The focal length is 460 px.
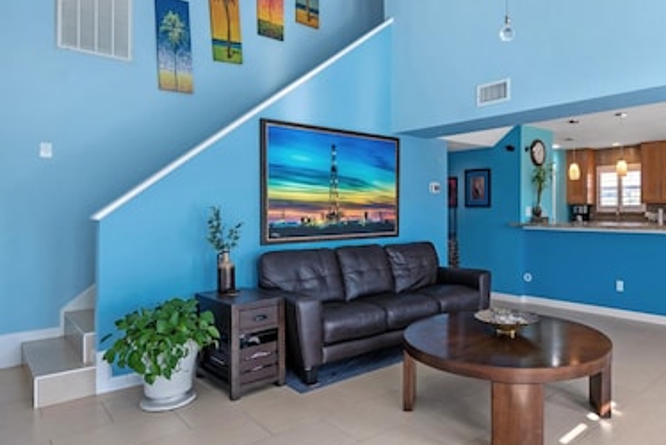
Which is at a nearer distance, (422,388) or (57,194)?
(422,388)

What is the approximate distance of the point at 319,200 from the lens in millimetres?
4501

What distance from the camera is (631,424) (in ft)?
7.93

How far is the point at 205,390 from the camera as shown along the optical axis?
3.55 meters

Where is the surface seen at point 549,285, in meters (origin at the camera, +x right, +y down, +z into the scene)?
(2.89, 0.84, 5.64)

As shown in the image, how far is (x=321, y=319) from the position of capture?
136 inches

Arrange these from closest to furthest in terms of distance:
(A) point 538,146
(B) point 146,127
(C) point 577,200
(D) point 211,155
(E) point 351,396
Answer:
(E) point 351,396, (D) point 211,155, (B) point 146,127, (A) point 538,146, (C) point 577,200

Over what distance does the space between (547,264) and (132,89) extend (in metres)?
5.06

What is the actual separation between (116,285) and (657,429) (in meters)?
3.63

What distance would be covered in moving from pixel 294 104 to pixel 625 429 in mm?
3603

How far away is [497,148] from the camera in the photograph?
20.2 ft

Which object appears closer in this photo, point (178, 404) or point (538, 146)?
point (178, 404)

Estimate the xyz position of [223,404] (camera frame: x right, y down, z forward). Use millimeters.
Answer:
(-656, 1185, 3257)

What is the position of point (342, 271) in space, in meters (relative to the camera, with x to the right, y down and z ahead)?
(0.14, 0.44, 4.27)

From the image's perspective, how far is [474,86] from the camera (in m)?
4.02

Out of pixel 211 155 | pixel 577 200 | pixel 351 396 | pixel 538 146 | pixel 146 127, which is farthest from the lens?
pixel 577 200

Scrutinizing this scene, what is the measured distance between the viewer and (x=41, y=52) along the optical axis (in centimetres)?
436

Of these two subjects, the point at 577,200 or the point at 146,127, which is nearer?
the point at 146,127

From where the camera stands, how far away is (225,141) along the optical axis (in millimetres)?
4002

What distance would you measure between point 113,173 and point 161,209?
1184 mm

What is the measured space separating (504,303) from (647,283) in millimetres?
1792

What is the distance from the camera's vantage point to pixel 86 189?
4.59 metres

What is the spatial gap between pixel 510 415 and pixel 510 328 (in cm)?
58
